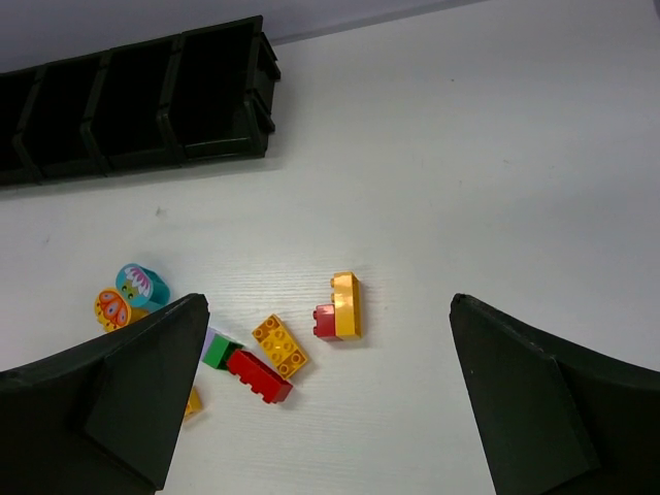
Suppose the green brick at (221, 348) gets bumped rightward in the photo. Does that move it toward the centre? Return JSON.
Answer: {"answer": "yes"}
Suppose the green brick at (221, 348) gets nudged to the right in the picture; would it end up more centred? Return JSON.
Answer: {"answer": "yes"}
